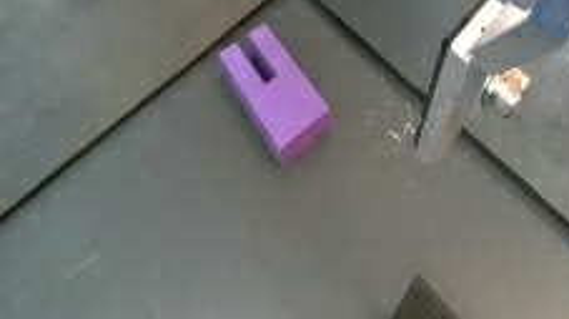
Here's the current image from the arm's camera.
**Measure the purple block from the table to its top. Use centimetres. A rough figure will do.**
2

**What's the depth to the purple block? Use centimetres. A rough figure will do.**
34

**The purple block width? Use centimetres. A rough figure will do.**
5

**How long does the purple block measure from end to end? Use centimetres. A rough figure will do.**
11

